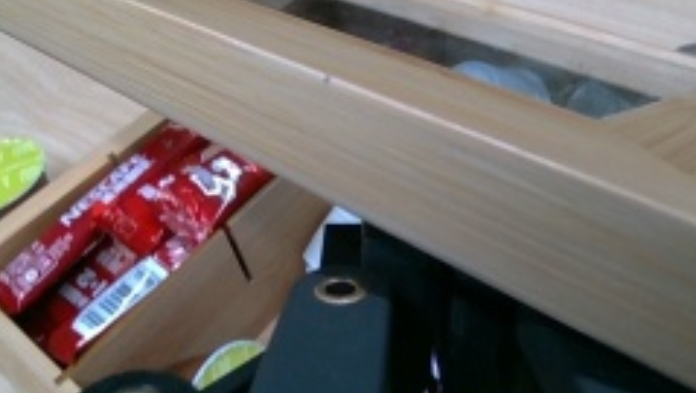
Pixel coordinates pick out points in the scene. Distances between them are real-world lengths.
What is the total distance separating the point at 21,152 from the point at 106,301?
0.16m

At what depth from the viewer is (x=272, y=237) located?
0.813ft

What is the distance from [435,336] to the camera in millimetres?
83

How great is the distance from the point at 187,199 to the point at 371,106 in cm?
17.2

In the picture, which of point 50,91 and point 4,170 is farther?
point 50,91

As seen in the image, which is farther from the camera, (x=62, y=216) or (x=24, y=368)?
(x=62, y=216)

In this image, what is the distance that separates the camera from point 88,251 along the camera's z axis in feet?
0.83

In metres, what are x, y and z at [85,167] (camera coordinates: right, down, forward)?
(-0.105, -0.012, 0.257)

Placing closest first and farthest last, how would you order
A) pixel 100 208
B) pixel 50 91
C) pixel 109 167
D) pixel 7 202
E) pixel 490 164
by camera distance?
pixel 490 164 → pixel 100 208 → pixel 109 167 → pixel 7 202 → pixel 50 91

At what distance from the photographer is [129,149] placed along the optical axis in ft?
0.86

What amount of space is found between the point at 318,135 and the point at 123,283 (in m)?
0.17

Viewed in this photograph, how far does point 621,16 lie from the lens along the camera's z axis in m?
0.40

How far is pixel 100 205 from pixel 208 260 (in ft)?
0.16

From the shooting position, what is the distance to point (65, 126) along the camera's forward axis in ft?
1.30

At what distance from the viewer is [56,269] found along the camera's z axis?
0.752 feet

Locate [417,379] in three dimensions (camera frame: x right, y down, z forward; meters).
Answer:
(0.009, 0.024, 0.084)

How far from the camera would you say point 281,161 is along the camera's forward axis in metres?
0.08
